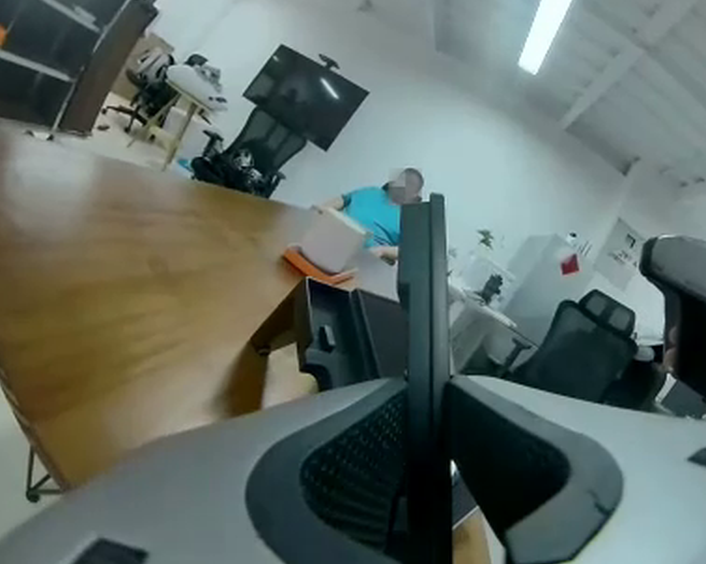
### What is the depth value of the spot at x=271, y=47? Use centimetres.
about 280.3 cm

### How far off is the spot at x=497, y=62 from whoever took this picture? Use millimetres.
about 2073 mm

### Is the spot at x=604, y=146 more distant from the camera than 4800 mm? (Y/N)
N

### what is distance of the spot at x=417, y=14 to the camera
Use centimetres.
about 214.7 cm

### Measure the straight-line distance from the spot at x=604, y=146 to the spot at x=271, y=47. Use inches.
about 161.6 in

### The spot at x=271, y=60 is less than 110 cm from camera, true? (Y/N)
N

